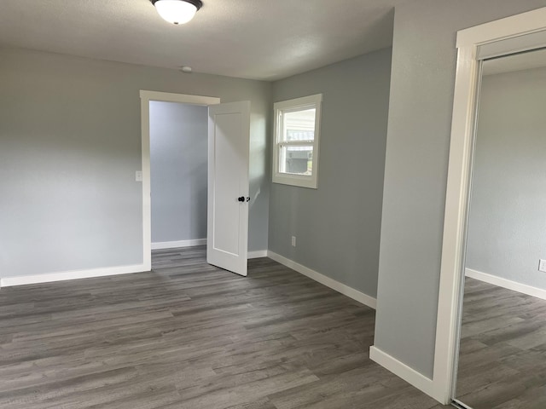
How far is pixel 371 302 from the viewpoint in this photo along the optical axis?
3.72 metres

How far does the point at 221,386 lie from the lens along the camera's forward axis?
7.95 ft

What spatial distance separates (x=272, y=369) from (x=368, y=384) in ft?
2.08

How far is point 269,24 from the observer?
290 centimetres

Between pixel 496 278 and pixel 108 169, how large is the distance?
386cm

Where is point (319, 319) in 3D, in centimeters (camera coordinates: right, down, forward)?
(41, 102, 345)

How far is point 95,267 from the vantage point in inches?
174

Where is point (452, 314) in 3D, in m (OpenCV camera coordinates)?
(1.02, 0.63, 2.21)

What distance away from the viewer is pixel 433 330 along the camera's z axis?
2.32 metres

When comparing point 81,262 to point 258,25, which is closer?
point 258,25

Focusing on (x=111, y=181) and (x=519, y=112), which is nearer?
(x=519, y=112)

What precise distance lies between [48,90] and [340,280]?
3.64 metres

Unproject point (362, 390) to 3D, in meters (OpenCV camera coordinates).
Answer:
(0.55, 1.15, 2.41)

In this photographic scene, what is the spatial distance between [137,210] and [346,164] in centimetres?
246

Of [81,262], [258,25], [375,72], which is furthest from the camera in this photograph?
[81,262]

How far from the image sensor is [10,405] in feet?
7.12

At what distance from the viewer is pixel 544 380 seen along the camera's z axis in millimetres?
2111

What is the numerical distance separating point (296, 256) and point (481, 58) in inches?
130

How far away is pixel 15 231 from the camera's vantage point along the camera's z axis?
4.02 m

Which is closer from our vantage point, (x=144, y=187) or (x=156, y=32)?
(x=156, y=32)

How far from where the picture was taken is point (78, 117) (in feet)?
13.7

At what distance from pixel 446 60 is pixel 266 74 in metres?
2.93

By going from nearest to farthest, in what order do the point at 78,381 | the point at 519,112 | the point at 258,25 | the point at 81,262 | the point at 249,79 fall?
the point at 519,112, the point at 78,381, the point at 258,25, the point at 81,262, the point at 249,79
